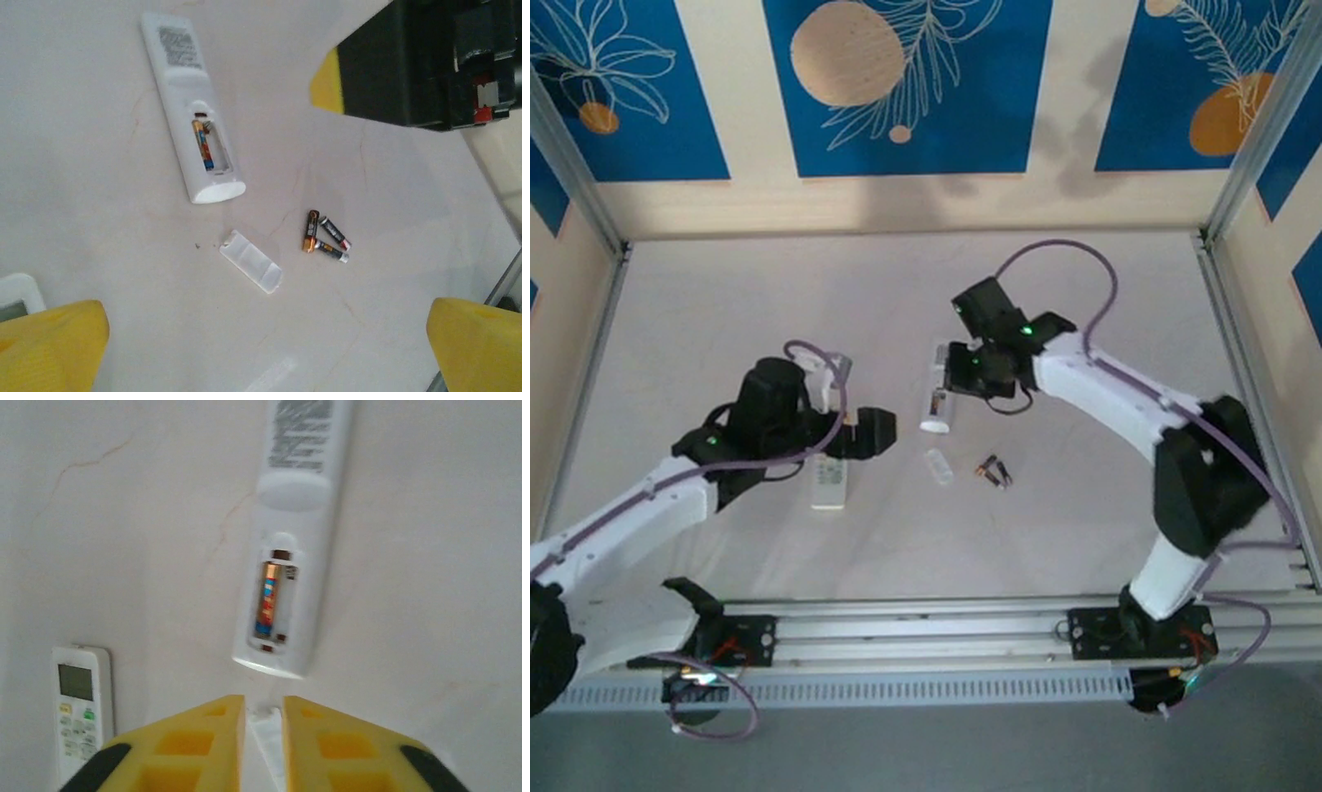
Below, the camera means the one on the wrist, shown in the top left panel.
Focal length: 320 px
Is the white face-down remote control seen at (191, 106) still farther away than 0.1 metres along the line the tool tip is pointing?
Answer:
Yes
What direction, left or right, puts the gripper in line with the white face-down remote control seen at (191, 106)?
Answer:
Left
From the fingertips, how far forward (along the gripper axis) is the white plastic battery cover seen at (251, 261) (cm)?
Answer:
15.3 centimetres
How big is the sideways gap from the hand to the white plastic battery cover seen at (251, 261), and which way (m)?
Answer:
Left: 0.011 metres
